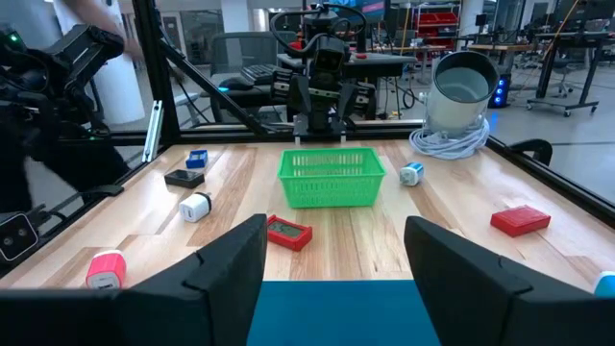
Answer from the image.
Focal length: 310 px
From the camera, how far is the green tray located at 330,177, in centimeters? Round it. Say it as you would aloud. -> Forty-two centimetres.
